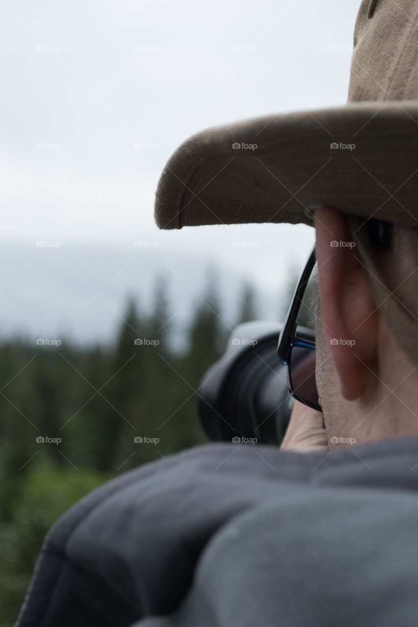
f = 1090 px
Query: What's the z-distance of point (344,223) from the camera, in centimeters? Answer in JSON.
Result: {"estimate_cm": 31.5}
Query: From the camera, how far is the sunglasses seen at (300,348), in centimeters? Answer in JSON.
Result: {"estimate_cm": 42.0}
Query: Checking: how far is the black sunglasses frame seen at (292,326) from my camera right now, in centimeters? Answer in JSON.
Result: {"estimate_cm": 41.5}
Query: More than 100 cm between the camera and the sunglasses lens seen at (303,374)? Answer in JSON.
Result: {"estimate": false}
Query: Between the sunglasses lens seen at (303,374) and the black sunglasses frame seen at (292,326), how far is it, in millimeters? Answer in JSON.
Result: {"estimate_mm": 19}
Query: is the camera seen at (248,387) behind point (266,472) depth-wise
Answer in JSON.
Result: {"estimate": true}
